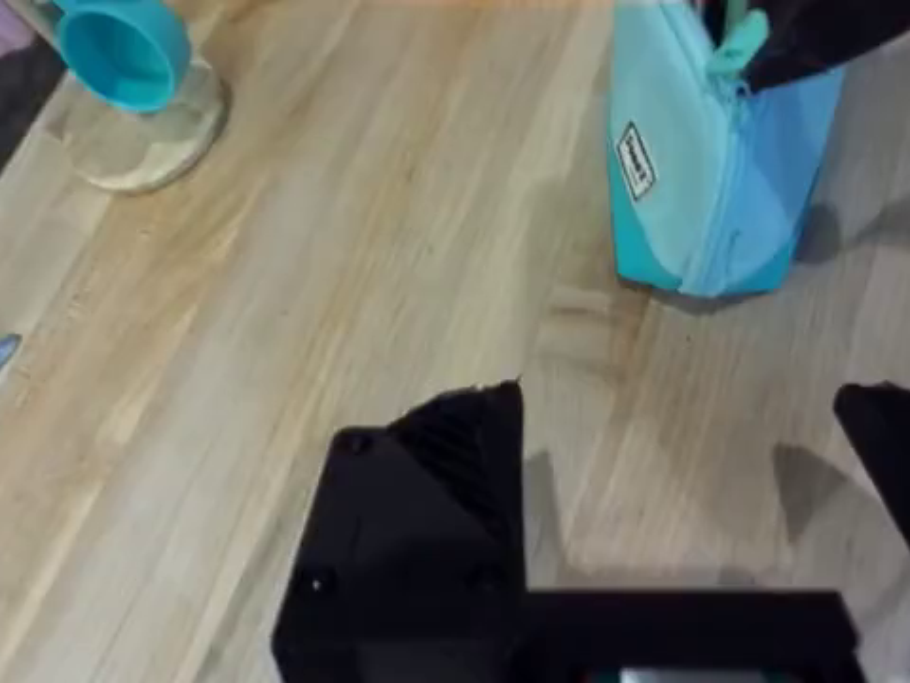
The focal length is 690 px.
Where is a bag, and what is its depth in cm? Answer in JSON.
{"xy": [713, 148], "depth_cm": 25.5}
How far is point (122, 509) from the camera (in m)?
0.341
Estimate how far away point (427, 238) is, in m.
0.363
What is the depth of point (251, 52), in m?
0.428
